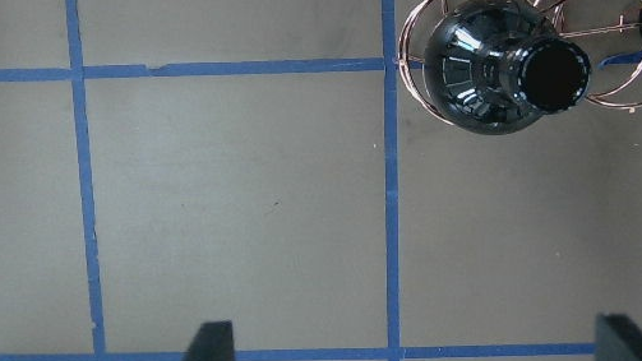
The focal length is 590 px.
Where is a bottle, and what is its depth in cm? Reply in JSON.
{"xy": [500, 70], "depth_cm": 23.6}
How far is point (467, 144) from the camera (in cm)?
46.6
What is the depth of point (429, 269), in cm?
47.9
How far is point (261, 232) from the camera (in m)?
0.477
